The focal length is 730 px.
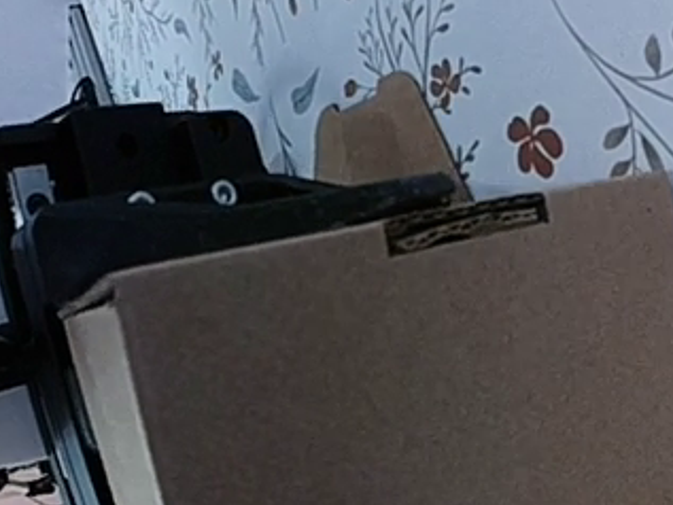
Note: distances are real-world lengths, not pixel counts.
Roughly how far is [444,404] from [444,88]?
0.11 meters

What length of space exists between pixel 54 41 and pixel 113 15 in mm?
260

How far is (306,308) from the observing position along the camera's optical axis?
87 mm

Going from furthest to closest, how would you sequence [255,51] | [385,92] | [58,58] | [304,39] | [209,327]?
[58,58], [255,51], [304,39], [385,92], [209,327]

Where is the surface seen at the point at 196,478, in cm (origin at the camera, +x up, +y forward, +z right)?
(-2.6, 7.9, -1.6)

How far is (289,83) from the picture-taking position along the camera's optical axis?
267mm

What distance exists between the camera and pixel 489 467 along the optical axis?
0.10 m

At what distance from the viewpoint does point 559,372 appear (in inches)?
4.25

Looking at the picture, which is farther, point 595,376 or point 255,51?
point 255,51

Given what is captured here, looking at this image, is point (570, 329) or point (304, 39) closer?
point (570, 329)

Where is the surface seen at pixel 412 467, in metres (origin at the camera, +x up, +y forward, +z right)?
(-0.029, 0.093, 0.010)

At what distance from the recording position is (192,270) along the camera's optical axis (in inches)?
3.15

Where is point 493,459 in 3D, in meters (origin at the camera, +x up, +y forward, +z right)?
(-0.030, 0.100, 0.023)

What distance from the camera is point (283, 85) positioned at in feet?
0.89

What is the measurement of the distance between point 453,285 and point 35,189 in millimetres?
104

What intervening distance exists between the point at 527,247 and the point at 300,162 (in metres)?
0.17

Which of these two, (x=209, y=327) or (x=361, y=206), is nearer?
(x=209, y=327)

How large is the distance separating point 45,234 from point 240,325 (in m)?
0.07

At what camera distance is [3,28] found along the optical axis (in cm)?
69.6

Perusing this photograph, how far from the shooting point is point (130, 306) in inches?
2.99

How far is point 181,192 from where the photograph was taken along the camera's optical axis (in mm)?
146

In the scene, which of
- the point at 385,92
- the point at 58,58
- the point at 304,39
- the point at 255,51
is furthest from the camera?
the point at 58,58

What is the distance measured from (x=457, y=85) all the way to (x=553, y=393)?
97mm
